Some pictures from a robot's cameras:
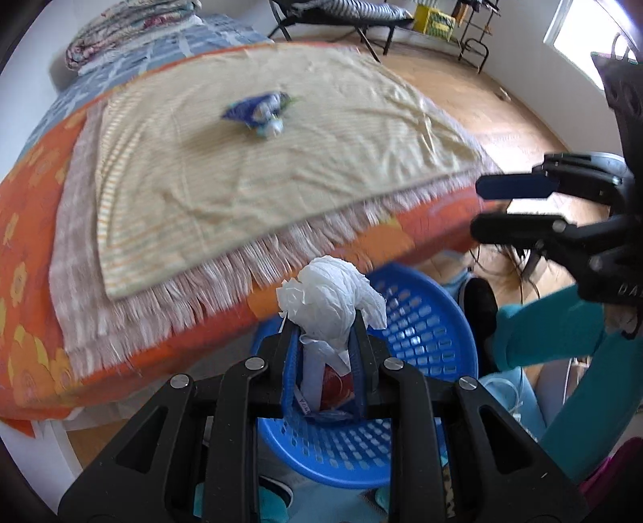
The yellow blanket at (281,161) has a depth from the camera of 243 millimeters.
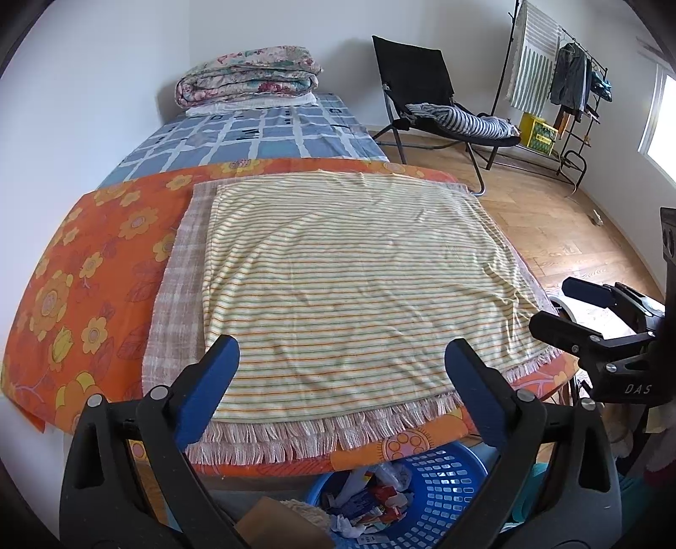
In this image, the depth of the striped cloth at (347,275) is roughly 367 millimeters.
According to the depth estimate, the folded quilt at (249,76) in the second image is 966 millimeters from the camera.
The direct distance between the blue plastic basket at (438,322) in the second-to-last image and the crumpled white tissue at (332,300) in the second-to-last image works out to 240 millimeters.
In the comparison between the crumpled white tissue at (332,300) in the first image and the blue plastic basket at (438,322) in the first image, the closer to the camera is the crumpled white tissue.
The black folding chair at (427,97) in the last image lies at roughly 1327 millimeters from the camera.
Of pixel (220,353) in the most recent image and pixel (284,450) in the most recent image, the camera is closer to pixel (220,353) in the most recent image.
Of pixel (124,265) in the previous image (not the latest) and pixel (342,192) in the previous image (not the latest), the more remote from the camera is pixel (342,192) in the previous image (not the latest).
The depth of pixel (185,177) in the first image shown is 217 millimeters.
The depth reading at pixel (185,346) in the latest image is 266 millimeters.
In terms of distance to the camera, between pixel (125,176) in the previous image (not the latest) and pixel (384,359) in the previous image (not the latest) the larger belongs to pixel (125,176) in the previous image (not the latest).
